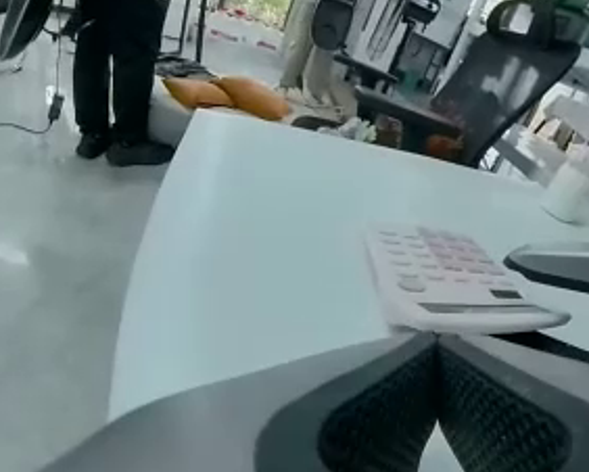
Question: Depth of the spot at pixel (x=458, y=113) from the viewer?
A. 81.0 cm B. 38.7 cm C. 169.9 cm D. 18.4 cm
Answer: A.

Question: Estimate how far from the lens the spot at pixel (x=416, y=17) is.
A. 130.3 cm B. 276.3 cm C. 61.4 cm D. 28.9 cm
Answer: A.

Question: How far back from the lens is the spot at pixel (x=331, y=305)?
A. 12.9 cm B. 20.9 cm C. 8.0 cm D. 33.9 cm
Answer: B.

